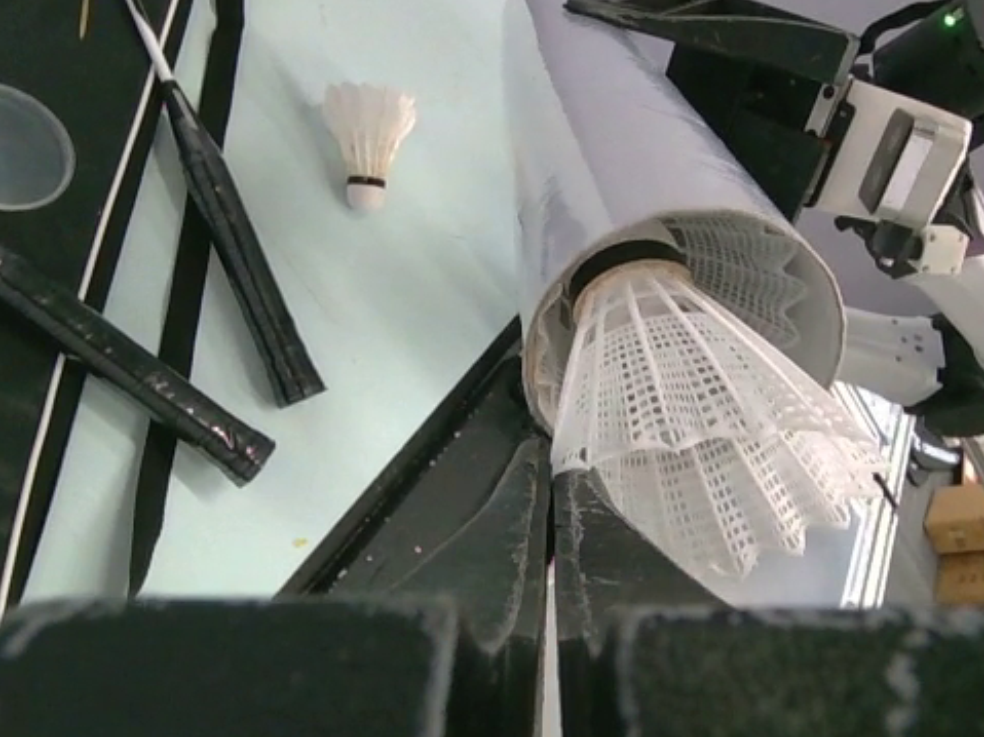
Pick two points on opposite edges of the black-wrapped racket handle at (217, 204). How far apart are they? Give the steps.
Actual span ≈ 20.7 cm
Opposite edges: (163, 82), (303, 399)
Span in the image = √((303 − 163)² + (399 − 82)²) = 347 px
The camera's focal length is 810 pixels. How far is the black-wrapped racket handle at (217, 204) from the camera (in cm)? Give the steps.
Distance = focal length × actual span / span in the image = 810 × 20.7 / 347 = 48.3 cm
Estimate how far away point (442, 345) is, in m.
0.60
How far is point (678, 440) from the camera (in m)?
0.14
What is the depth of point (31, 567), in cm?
37.5
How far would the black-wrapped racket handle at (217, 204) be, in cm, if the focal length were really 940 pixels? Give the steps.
Distance = focal length × actual span / span in the image = 940 × 20.7 / 347 = 56.1 cm
